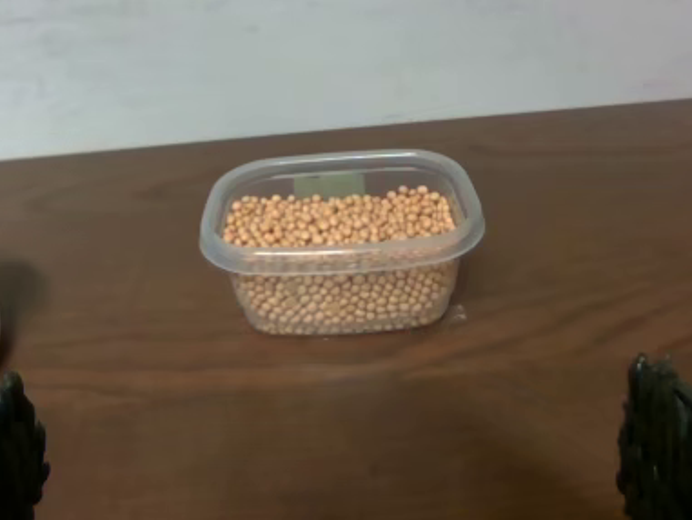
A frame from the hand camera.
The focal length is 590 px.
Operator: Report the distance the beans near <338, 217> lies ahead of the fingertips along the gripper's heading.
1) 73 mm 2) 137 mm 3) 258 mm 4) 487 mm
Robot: 3
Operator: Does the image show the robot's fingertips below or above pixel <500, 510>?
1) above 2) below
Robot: 1
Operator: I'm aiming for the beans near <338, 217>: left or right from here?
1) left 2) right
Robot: 2
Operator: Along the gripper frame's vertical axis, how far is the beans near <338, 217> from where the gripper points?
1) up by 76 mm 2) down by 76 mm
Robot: 2
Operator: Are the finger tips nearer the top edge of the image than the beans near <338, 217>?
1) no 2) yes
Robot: 1
